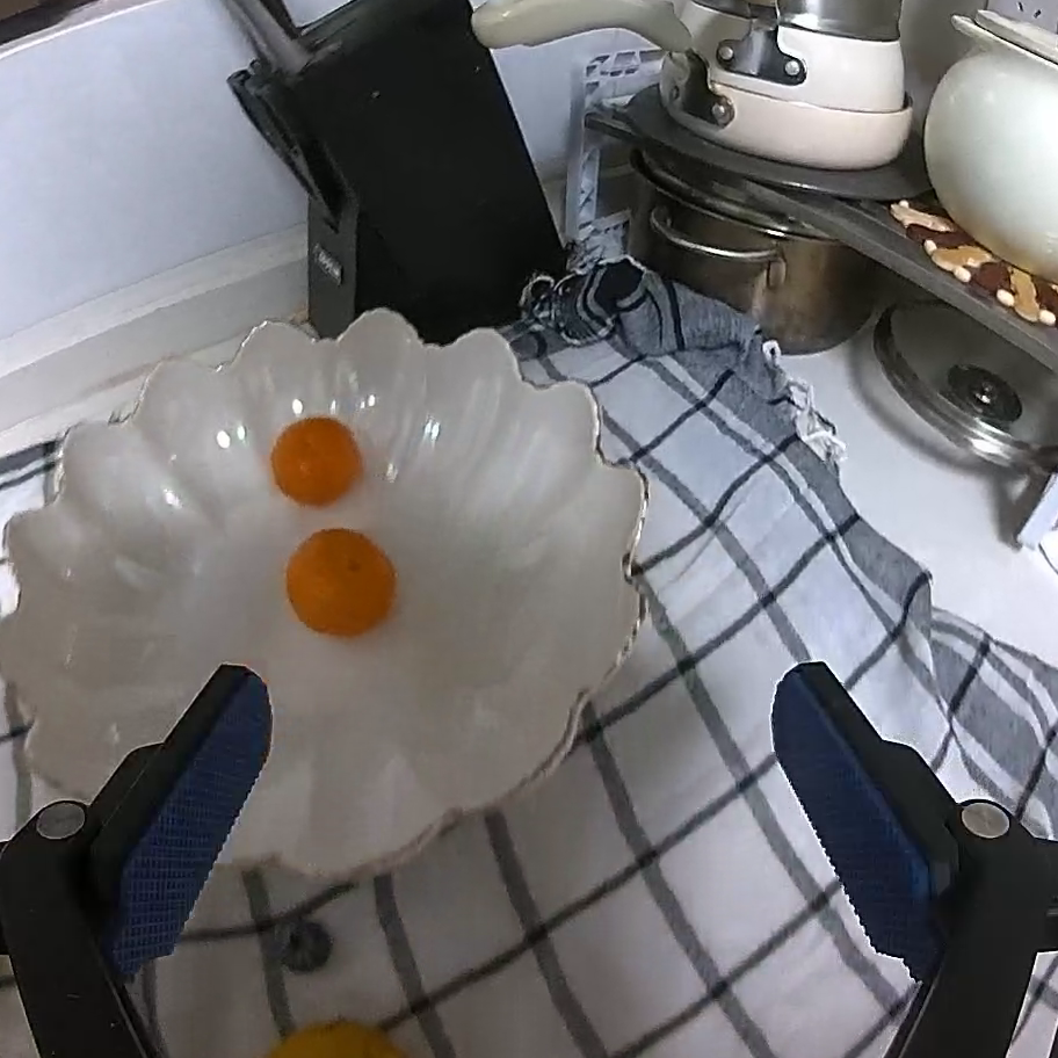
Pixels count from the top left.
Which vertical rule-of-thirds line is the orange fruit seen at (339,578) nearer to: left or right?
Left
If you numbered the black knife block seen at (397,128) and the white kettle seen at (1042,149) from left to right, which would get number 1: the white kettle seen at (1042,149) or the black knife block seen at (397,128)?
The black knife block
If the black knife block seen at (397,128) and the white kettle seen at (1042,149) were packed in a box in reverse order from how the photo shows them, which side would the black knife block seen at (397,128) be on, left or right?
Right
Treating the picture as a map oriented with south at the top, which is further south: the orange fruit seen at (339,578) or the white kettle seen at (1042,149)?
The white kettle
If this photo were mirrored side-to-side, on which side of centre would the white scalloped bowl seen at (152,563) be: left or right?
Right
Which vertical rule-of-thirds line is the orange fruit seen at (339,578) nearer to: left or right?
Left
